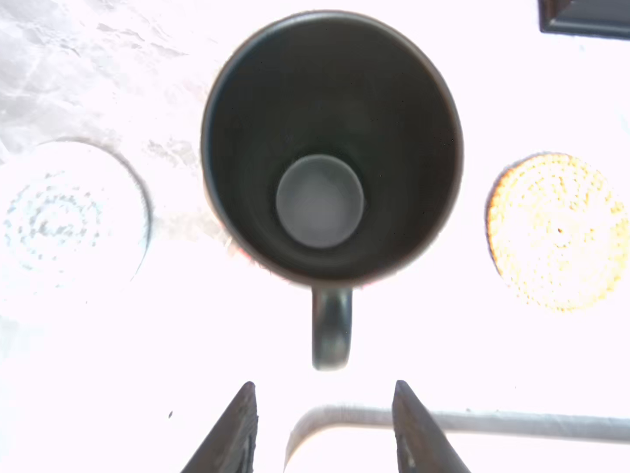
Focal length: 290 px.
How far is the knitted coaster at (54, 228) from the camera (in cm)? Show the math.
Physical span: about 9.9 cm
Edge pixels: (8, 163), (98, 298)
Span in pixels = sqrt((98 - 8)^2 + (298 - 163)^2) = 162 px
Depth = focal length * physical span / span in pixels = 290 * 9.9 / 162 = 17.7 cm
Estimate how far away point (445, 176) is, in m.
0.11
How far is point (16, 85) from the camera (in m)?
0.19
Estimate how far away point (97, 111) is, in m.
0.20
